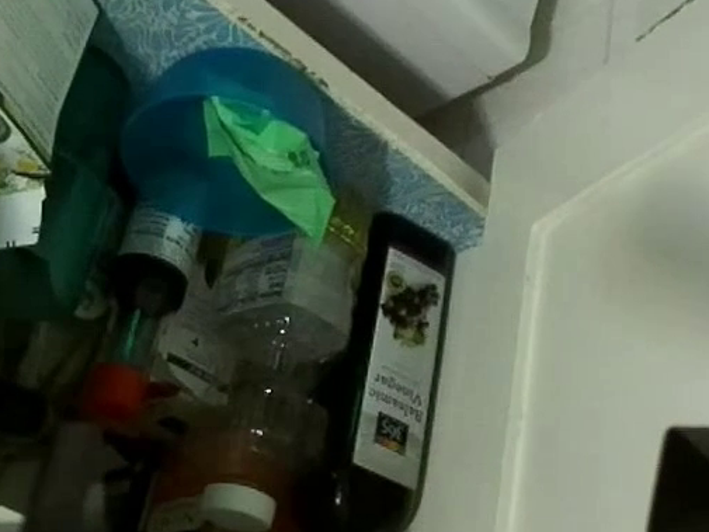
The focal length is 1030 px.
The point at (93, 14) is at a depth of 49.6 cm.
The point at (360, 428) has a depth from the camera of 53.8 cm.
The direct distance between the point at (180, 55) and the point at (360, 428) works out to 21.2 cm.
The actual distance between the point at (96, 129) and the point at (285, 45) is close to 10.3 cm.
